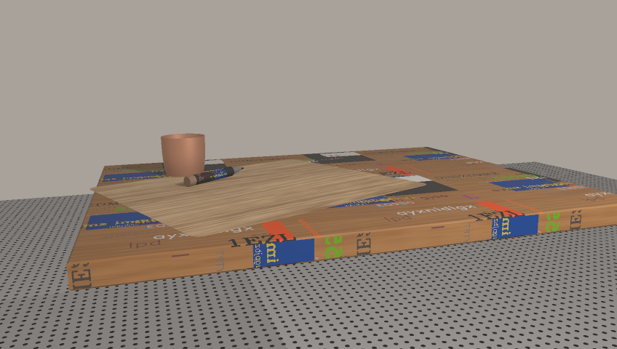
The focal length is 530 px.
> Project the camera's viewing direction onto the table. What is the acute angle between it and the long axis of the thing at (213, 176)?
roughly 33 deg
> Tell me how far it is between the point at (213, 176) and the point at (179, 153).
roughly 8 cm
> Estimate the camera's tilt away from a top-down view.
roughly 79 deg
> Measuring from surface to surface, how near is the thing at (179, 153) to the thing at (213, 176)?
roughly 5 cm
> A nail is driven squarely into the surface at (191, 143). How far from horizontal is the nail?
roughly 0 deg
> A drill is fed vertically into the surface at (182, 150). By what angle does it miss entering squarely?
roughly 88 deg
